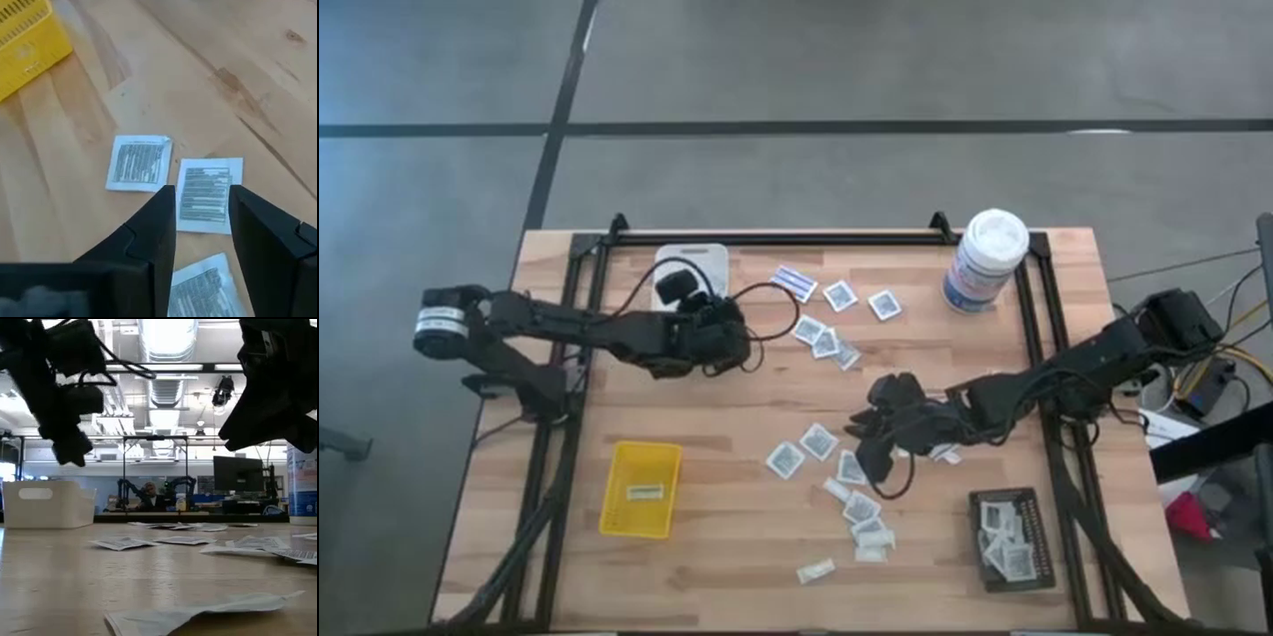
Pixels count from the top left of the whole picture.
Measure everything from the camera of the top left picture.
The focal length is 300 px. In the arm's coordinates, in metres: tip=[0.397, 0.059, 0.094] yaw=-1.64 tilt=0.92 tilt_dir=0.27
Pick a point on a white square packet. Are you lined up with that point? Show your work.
White square packet: at (206, 195)
Spot straight below the gripper: (260, 248)
Gap right in the image ~ -0.034 m
Gap up in the image ~ 0.040 m
Image right, in the arm's axes = (cos(yaw), sin(yaw)) = (cos(-1.64), sin(-1.64)) = (-0.069, -0.998)
Image up, in the arm's axes = (-sin(yaw), cos(yaw)) = (0.998, -0.069)
Move = gap right * image right + gap up * image up = -0.034 * (-0.069, -0.998) + 0.040 * (0.998, -0.069) = (0.042, 0.031) m
Target = tip + move = (0.397, 0.059) + (0.042, 0.031) = (0.439, 0.090) m
Length of the move = sqrt(0.042**2 + 0.031**2) = 0.052 m
Lined up (within 0.02 m)? 0.052 >= 0.02, so no
